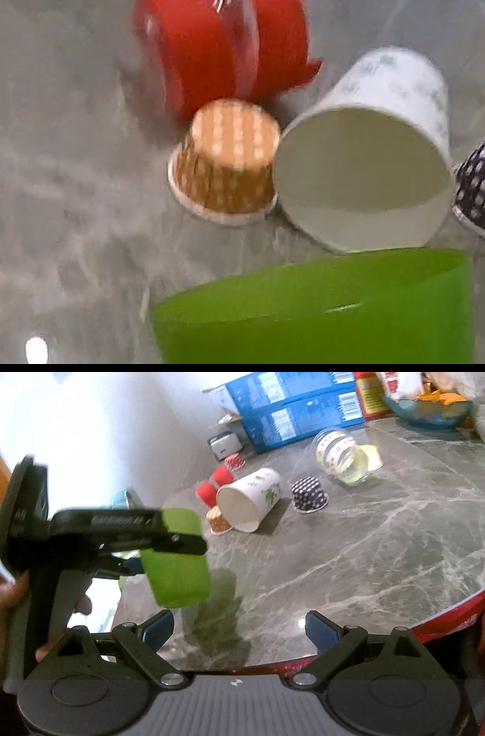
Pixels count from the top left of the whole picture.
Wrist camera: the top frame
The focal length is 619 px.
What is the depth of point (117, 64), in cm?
29.3
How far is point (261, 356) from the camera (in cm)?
10.9
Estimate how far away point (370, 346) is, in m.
0.109
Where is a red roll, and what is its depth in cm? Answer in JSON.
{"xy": [221, 40], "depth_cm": 25.0}
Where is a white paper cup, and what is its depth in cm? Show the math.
Pixel: (368, 166)
Opposite edges: (276, 157), (449, 143)
Size in pixels = √((449 − 276)² + (157 − 143)²) = 174 px
Actual size ≈ 6.8 cm
Depth = focal length × actual size ÷ size in pixels = 619 × 6.8 ÷ 174 = 24.2 cm
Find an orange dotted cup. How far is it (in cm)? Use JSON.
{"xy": [231, 162], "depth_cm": 23.8}
